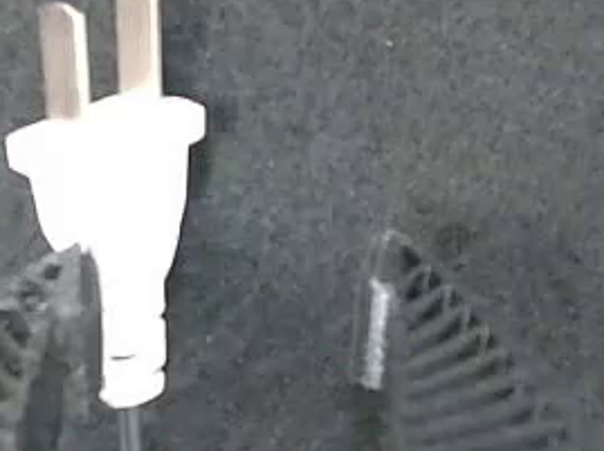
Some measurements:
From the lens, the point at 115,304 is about 12.0 centimetres away.
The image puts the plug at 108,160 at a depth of 11.5 centimetres.
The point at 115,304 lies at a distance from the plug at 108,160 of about 1.7 centimetres.
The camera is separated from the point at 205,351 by 13.5 centimetres.
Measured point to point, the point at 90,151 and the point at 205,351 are 3.4 centimetres apart.
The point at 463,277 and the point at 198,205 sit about 3.7 centimetres from each other.
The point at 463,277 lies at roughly 14.0 centimetres from the camera.
